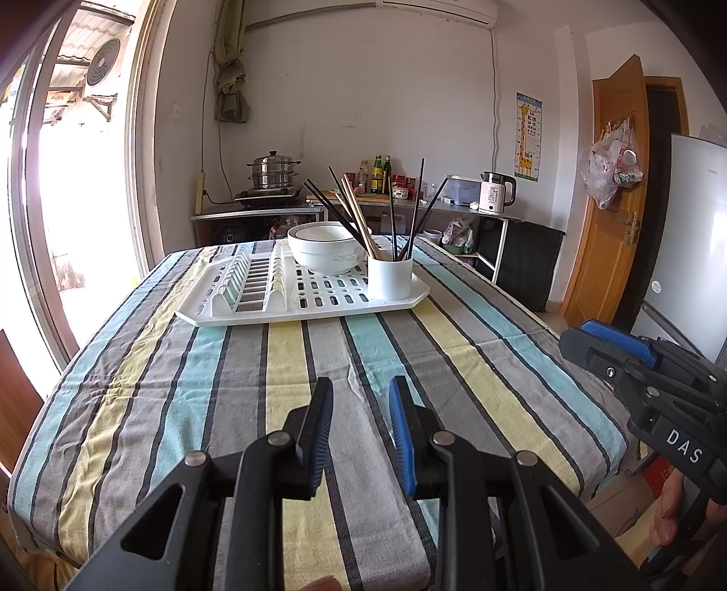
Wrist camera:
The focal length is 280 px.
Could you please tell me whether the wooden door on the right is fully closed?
No, it's open.
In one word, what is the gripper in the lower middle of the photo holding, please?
Nothing
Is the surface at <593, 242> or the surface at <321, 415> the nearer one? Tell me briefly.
It looks like the surface at <321, 415> is nearer.
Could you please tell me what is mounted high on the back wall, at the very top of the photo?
An air conditioner
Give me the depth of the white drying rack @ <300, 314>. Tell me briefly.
14.1 inches.
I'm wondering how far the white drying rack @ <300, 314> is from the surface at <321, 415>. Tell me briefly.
~10.7 inches
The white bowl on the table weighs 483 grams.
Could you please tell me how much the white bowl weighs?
483 grams
